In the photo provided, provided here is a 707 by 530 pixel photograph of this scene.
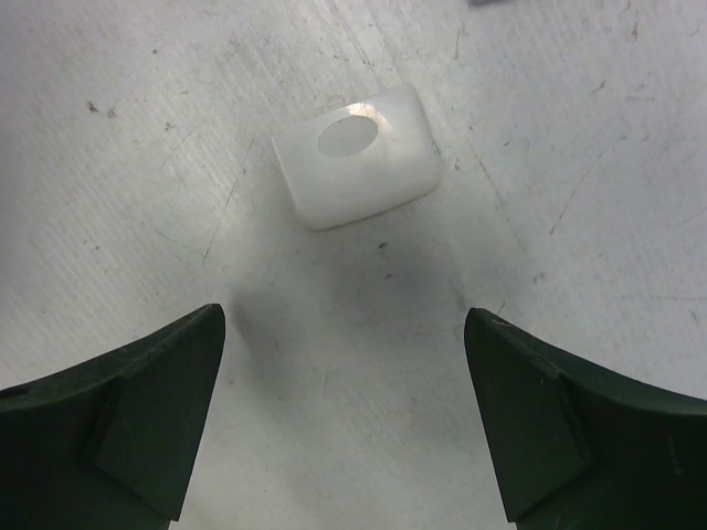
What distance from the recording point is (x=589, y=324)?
158 millimetres

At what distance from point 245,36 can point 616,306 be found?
15.7 centimetres

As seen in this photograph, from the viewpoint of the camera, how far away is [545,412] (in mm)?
89

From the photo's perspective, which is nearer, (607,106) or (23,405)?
(23,405)

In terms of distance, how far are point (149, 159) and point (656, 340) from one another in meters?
0.193

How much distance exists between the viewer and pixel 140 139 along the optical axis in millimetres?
145

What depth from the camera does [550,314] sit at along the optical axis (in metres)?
0.158

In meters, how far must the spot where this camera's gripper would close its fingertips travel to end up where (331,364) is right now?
0.026

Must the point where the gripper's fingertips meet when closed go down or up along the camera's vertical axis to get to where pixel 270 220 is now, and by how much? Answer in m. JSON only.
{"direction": "up", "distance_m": 0.034}

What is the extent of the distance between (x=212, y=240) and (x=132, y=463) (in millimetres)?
83

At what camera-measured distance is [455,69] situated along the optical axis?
13.6cm

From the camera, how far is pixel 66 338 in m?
0.167

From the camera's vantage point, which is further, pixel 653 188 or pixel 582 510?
pixel 653 188

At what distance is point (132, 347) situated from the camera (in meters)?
0.103

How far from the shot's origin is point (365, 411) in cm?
17.1

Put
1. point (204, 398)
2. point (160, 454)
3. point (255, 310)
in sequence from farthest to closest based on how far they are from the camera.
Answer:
1. point (255, 310)
2. point (204, 398)
3. point (160, 454)

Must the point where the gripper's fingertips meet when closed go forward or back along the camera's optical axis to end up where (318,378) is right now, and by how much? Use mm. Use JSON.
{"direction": "forward", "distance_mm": 19}

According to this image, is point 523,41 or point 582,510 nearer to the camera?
point 582,510

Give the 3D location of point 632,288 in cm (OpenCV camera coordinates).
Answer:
(10.1, 0.9, 15.4)

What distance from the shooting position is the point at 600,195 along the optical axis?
0.477 feet

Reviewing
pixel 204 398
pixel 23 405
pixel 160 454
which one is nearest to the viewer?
pixel 23 405

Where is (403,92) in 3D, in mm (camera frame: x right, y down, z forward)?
(17, -55, 139)

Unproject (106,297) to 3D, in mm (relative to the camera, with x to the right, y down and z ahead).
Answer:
(-92, 13, 162)

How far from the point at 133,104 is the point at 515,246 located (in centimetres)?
13.8

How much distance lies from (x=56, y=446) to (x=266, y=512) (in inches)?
5.73

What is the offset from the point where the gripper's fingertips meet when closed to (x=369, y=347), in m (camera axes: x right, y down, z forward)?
(0.010, 0.013, 0.014)

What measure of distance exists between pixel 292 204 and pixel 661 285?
0.439 ft
